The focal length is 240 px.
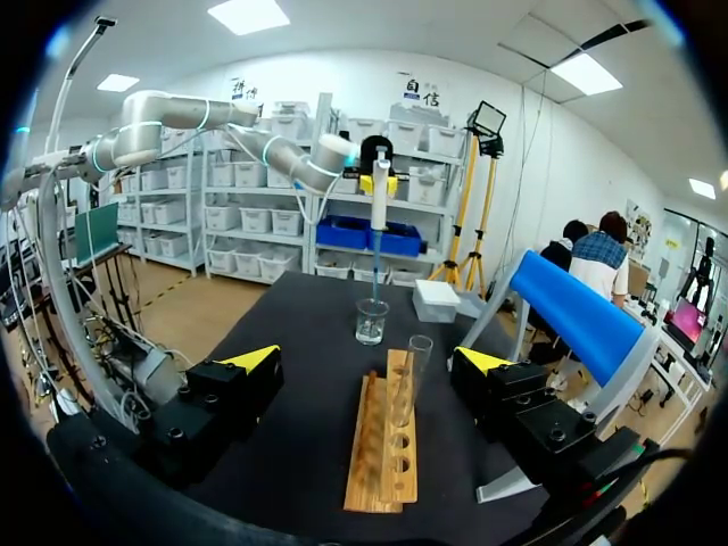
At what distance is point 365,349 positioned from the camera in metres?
0.48

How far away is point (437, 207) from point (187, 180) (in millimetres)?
2397

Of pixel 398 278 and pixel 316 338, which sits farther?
pixel 398 278

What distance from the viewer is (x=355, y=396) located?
1.176ft

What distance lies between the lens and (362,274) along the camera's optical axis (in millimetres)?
2079

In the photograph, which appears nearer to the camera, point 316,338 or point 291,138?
point 316,338

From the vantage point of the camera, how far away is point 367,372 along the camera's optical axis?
0.42 m

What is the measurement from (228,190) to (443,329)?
7.078ft

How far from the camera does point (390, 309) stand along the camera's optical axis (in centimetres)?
65.1

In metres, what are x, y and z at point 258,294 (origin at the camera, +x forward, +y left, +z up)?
(2.071, 1.028, -0.256)

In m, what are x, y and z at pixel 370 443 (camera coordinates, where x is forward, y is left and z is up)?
(0.262, -0.002, -0.240)

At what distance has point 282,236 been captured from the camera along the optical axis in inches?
80.25

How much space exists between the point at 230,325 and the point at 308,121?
6.263 feet

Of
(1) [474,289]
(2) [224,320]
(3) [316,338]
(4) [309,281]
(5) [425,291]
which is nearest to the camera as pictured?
(3) [316,338]

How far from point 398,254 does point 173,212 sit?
2645 millimetres

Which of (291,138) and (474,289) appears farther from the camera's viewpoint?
(474,289)

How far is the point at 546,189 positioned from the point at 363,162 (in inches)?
108.34

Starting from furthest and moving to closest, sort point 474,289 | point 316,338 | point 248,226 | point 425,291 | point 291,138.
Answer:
point 474,289 → point 248,226 → point 291,138 → point 425,291 → point 316,338

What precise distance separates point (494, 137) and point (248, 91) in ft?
8.61

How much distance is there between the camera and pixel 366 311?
50.6 centimetres

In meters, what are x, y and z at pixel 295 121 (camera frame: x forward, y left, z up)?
(1.715, 0.630, 1.243)

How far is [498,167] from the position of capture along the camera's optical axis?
2110mm

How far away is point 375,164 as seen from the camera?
0.36m
